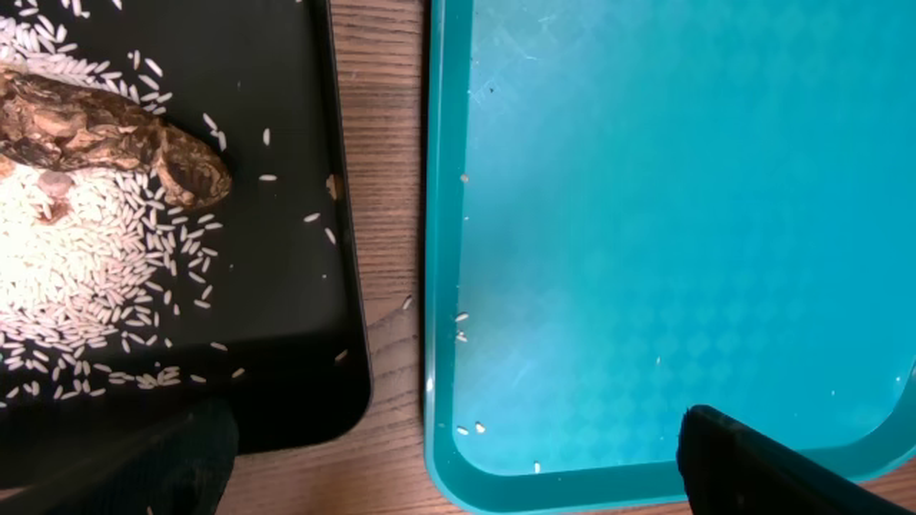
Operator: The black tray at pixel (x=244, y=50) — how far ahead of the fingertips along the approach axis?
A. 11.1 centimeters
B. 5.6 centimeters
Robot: A.
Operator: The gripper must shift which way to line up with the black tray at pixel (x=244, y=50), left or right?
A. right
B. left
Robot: B.
